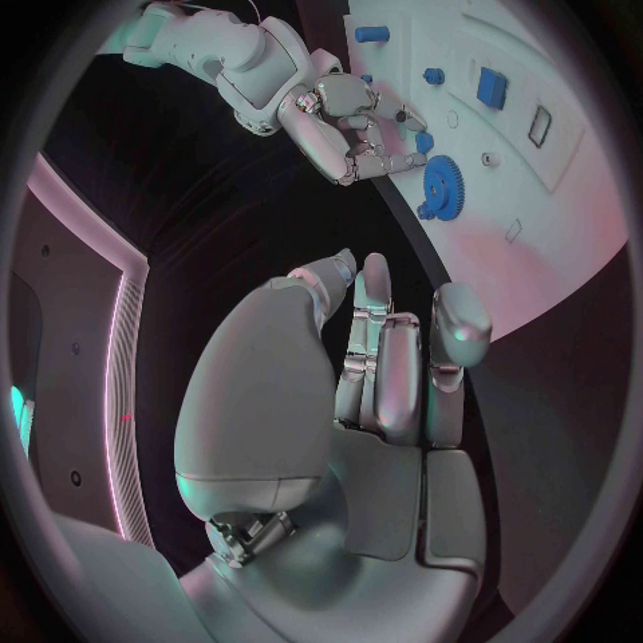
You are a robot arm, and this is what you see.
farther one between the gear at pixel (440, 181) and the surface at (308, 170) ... the surface at (308, 170)
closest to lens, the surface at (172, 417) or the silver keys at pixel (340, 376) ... no silver keys in view
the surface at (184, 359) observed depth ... 29.0 inches
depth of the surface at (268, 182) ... 35.5 inches
